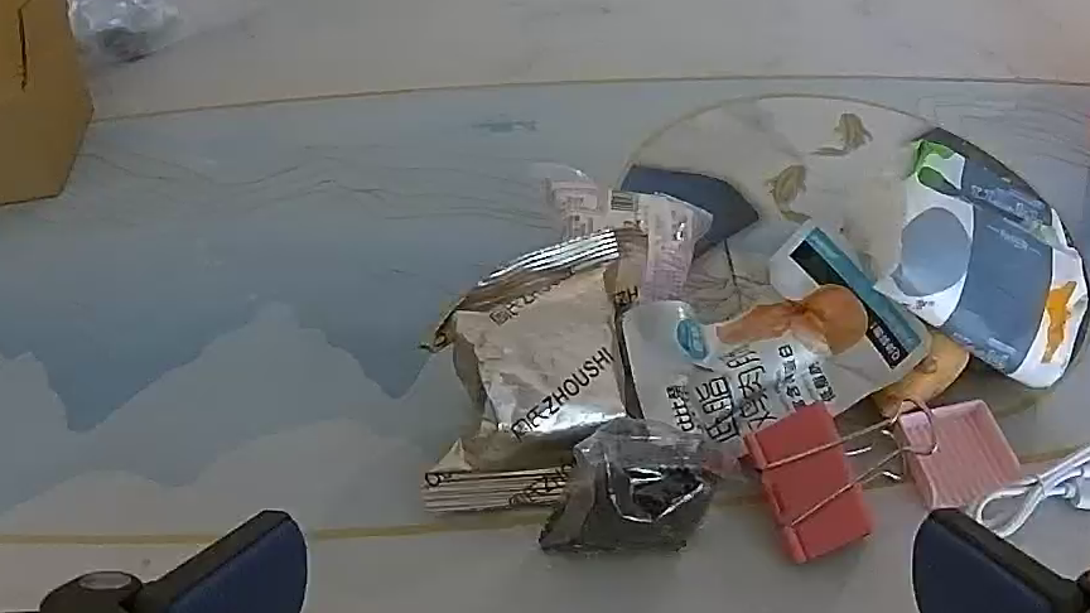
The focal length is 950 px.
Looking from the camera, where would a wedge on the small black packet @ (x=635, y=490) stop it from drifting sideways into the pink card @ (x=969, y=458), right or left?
right
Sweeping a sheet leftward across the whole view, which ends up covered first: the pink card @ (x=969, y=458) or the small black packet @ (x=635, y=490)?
the pink card
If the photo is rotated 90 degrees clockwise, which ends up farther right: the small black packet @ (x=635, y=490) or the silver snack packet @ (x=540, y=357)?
the silver snack packet
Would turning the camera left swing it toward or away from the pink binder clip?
away from
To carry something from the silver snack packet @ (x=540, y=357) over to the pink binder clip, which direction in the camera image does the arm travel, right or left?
right
